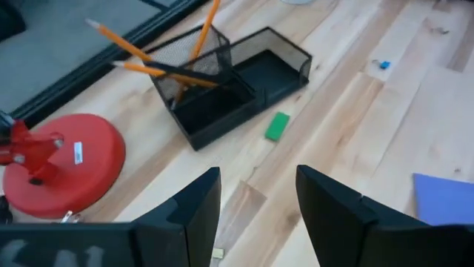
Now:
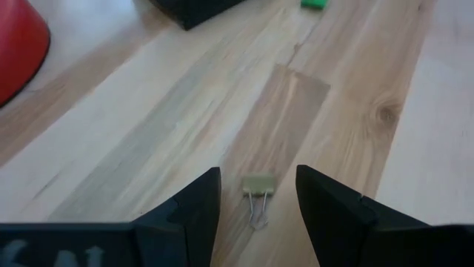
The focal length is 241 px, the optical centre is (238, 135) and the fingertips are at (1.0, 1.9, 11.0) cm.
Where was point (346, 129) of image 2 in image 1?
[267, 227]
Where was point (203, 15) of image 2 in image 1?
[206, 142]
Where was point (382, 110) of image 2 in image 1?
[289, 217]
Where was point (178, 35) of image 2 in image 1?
[191, 153]
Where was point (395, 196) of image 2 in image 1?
out of view
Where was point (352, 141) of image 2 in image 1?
[268, 234]
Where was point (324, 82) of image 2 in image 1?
[264, 195]
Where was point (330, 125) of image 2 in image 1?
[259, 224]
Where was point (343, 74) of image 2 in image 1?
[276, 190]
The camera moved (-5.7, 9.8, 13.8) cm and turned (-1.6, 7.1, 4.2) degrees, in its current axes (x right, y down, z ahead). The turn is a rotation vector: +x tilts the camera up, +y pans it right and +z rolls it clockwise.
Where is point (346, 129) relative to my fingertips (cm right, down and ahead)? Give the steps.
Same point in image 1: (267, 227)
Lens distortion: small
With the camera's turn undone = (267, 227) rotated by (1.6, -7.1, -4.2) degrees = (243, 217)
Parallax in x = 243 - 346 = -103 px
Pixels from centre = 243 - 238 = 5 px
Depth = (focal length * move right - pixels from centre * move ahead) / parallax = (241 * (-5.7) - 5 * 13.8) / (-103) = (-1373.7 - 69) / (-103) = -1442.7 / (-103) = 14.0 cm
Right of the camera = (x - centre x) * depth / focal length = (346 - 238) * 14.0 / 241 = 6.3 cm
Down from the camera = (y - centre y) * depth / focal length = (129 - 135) * 14.0 / 241 = -0.3 cm
From the fingertips = (right, down, depth) - fingertips = (6.3, -0.3, 14.0) - (1.0, 1.9, 11.0) = (5.3, -2.2, 3.0) cm
Between the fingers? no
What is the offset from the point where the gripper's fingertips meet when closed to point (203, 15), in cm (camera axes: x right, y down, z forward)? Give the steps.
Same point in image 1: (206, 142)
Lens distortion: small
With the camera's turn undone = (206, 142) rotated by (1.6, -7.1, -4.2) degrees = (175, 139)
Parallax in y = 139 - 15 = 124 px
Pixels from centre = 139 - 135 = 4 px
Depth = (focal length * move down - pixels from centre * move ahead) / parallax = (241 * 9.8 - 4 * 13.8) / 124 = (2361.8 - 55.2) / 124 = 2306.6 / 124 = 18.6 cm
Right of the camera = (x - centre x) * depth / focal length = (203 - 238) * 18.6 / 241 = -2.7 cm
Down from the camera = (y - centre y) * depth / focal length = (15 - 135) * 18.6 / 241 = -9.3 cm
From the fingertips = (right, down, depth) - fingertips = (-2.7, -9.3, 18.6) - (1.0, 1.9, 11.0) = (-3.7, -11.2, 7.6) cm
Between the fingers? no
